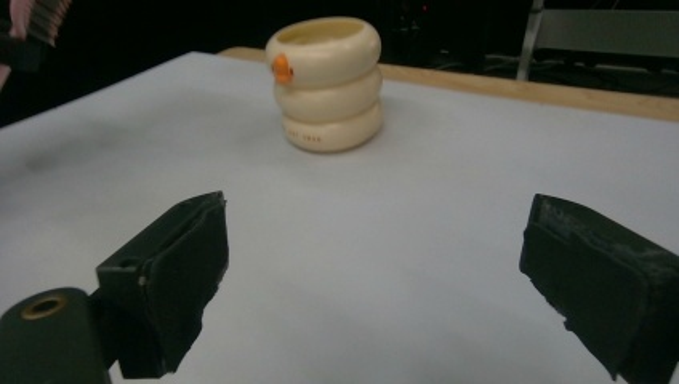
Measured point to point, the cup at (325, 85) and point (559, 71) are 76.0 inches apart.
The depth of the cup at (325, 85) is 11.2 inches.
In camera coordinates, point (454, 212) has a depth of 9.9 inches.
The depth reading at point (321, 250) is 9.3 inches.
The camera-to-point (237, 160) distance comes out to 13.3 inches.
